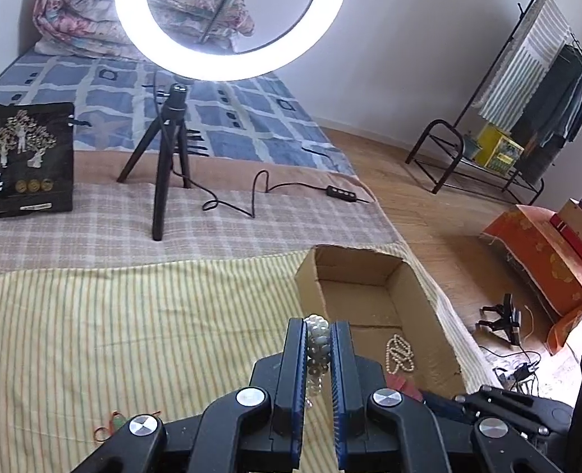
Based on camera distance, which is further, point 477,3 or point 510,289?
point 477,3

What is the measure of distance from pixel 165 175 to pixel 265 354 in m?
0.262

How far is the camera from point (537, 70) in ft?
5.288

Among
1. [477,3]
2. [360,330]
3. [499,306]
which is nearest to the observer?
[360,330]

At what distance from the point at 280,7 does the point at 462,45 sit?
1.234 metres

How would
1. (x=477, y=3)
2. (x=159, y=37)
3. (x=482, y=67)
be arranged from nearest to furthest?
(x=159, y=37) → (x=477, y=3) → (x=482, y=67)

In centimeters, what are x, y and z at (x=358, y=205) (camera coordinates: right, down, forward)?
(14.0, -6.5, 71.4)

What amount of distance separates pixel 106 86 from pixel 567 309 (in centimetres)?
202.0

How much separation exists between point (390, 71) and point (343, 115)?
1.310ft

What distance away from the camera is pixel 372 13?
1535 mm

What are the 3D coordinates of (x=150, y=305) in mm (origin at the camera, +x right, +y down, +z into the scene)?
(-161, 77, 366)

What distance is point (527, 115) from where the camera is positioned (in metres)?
1.872

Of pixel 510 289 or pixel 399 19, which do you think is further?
pixel 399 19

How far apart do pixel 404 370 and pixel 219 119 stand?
707 mm

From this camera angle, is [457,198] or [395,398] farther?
[457,198]

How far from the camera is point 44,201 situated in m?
0.378

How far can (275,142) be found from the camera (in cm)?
83.7

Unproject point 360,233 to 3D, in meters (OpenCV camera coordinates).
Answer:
(0.131, -0.006, 0.645)

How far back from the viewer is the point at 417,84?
194.8cm

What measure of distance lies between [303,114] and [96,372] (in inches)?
39.39

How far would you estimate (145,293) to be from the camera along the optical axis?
0.375 metres

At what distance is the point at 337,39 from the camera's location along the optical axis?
63.38 inches

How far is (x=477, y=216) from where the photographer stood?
1.961 meters
